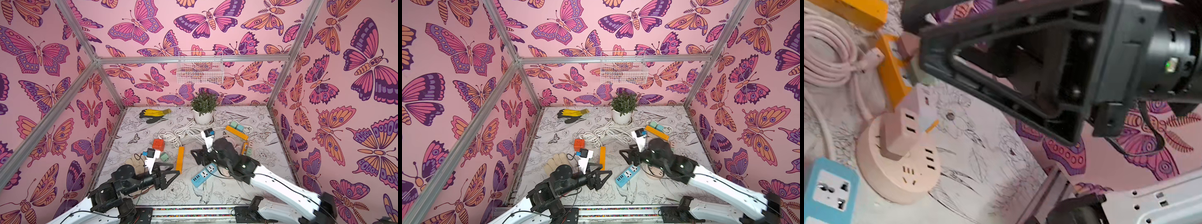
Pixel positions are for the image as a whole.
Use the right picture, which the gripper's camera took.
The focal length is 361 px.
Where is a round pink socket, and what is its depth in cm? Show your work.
Location: (899, 175)
Edge pixels: (856, 144), (938, 180)
Size in the image = √((938 - 856)² + (180 - 144)²) = 90 px
Actual size ≈ 10.7 cm
Distance = focal length · actual size / size in the image = 361 · 10.7 / 90 = 42.9 cm
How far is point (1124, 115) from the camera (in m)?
0.188
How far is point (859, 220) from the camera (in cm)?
38.1
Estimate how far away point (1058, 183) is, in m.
0.723
